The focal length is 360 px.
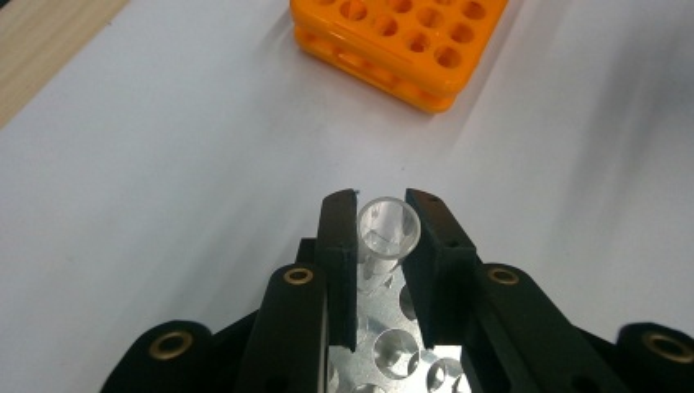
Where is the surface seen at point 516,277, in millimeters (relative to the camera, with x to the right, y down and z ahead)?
(34, 16, 72)

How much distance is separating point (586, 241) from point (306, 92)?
0.223m

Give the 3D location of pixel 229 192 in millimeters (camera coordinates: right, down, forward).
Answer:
(-77, -3, 232)

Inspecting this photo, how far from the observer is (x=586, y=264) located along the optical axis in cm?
23.9

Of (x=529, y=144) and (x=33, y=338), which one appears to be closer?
(x=33, y=338)

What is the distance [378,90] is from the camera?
0.868 ft

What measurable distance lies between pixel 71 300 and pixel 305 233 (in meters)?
0.140

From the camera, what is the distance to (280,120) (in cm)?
25.1

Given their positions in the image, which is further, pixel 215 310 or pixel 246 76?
pixel 246 76

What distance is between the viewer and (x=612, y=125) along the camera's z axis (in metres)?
0.274

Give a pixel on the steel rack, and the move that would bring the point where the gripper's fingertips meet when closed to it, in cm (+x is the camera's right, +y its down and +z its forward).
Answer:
(390, 351), offset (0.8, 5.4, 2.8)

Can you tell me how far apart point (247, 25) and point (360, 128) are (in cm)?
12.2

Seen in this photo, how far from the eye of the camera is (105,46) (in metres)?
0.257

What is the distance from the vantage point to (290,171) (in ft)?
0.787

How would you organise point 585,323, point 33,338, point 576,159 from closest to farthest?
point 33,338
point 585,323
point 576,159

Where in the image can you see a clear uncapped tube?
[388, 234]

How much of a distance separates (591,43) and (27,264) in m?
0.439

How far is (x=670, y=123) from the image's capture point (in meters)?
0.279

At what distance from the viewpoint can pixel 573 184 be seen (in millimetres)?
256
